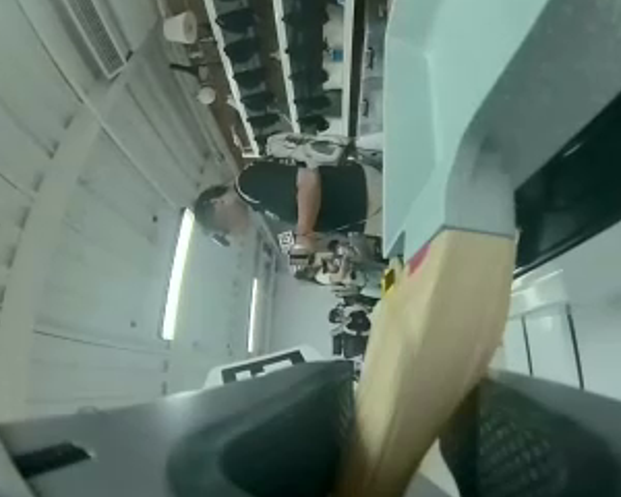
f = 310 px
The point at (x=230, y=305) — depth?
4.64m.
Distance of the point at (x=226, y=330) from the lens?
4.48m.
Give the depth of the point at (x=361, y=63) relative to the camera.
1.71m.
